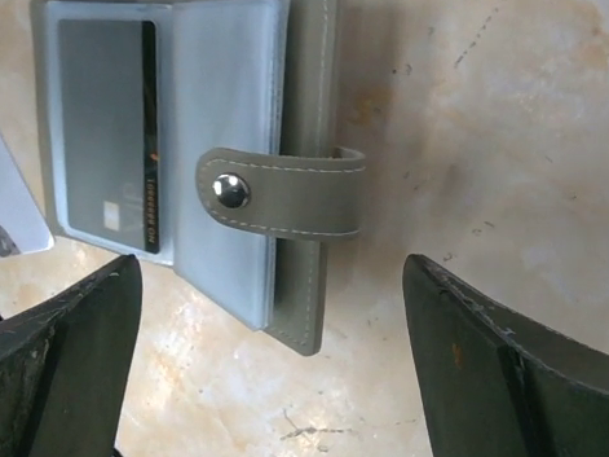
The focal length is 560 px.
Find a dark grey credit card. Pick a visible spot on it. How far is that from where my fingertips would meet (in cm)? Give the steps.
Where the fingertips would meet: at (272, 266), depth ~ 14.9 cm
Dark grey credit card: at (106, 48), depth ~ 20.5 cm
Forward = object depth - fingertip depth = 20.5 - 14.9 = 5.6 cm
Right of the fingertips ~ -6.3 cm
Down from the fingertips ~ -7.2 cm
Total distance = sqrt(forward**2 + right**2 + down**2) = sqrt(5.6**2 + (-6.3)**2 + (-7.2)**2) = 11.1 cm
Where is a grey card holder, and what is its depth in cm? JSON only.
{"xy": [201, 179], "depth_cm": 14.4}
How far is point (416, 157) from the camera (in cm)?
16.4
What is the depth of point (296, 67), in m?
0.147
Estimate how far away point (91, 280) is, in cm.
12.0
